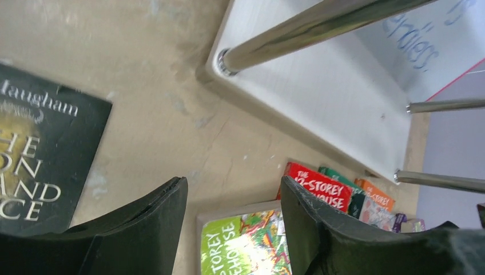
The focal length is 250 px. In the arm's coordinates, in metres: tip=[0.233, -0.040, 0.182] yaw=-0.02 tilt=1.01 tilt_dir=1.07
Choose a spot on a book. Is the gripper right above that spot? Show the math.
Book: pixel (52, 117)
Going straight down, the gripper lands at: (150, 163)
Error right in the image ~ -0.091 m
Error up in the image ~ 0.046 m
Image right, in the arm's axes = (cos(yaw), sin(yaw)) = (cos(-0.02), sin(-0.02)) = (1.000, -0.020)
Image up, in the arm's axes = (-sin(yaw), cos(yaw)) = (0.020, 1.000)
Move = error right * image right + error up * image up = -0.091 * (1.000, -0.020) + 0.046 * (0.020, 1.000) = (-0.090, 0.048) m
Target = tip + move = (0.233, -0.040) + (-0.090, 0.048) = (0.143, 0.008) m
Length of the move = sqrt((-0.090)**2 + 0.048**2) = 0.102 m
Lined up (within 0.02 m)? 0.102 >= 0.02, so no
